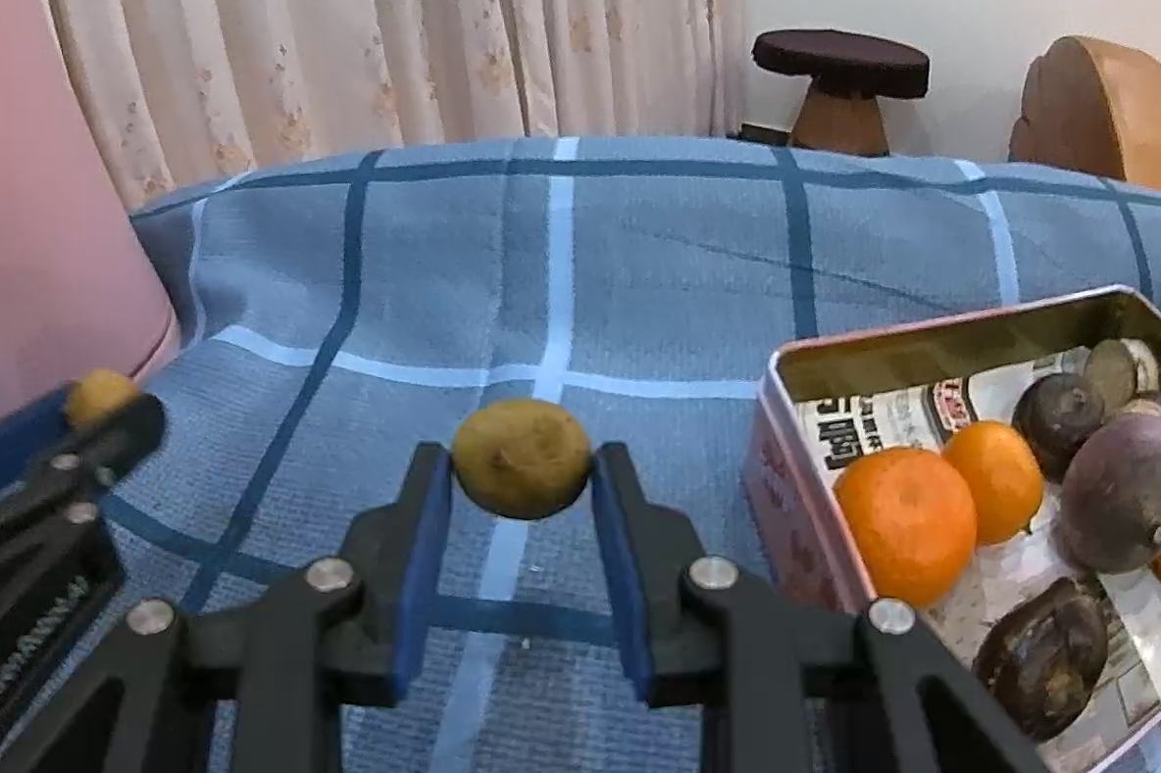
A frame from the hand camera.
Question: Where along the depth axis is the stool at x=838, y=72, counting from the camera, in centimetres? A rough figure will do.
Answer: 158 centimetres

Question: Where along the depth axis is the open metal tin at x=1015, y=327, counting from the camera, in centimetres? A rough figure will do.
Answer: 17 centimetres

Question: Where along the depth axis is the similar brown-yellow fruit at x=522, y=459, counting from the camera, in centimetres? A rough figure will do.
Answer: 12 centimetres

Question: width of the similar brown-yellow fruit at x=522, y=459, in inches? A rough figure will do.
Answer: 1 inch

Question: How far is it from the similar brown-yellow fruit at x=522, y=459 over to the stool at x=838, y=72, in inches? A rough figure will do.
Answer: 76 inches

